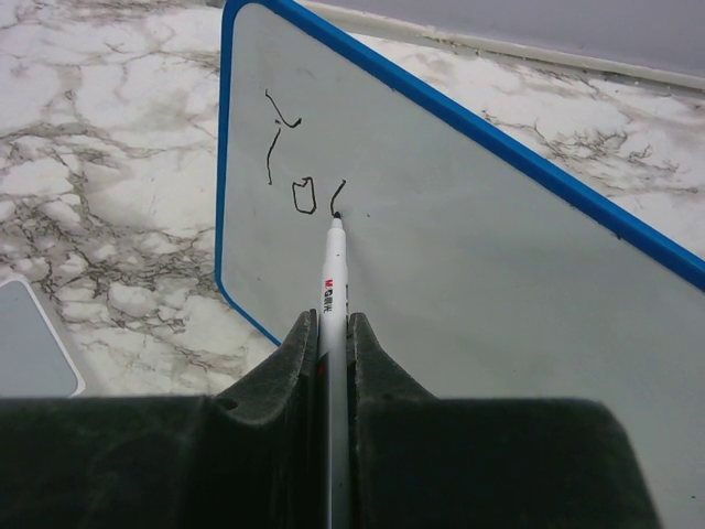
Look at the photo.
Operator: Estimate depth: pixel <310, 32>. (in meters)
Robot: 0.149 m, roughly.
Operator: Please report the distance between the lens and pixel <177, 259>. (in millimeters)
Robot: Close to 340 mm.
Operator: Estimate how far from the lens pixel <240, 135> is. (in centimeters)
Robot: I'd say 20.0 cm.
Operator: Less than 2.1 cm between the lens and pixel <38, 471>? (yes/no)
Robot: No
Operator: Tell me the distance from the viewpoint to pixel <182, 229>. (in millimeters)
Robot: The camera is 351 mm from pixel <182, 229>.
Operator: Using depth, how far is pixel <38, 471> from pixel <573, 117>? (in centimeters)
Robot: ~50.4 cm
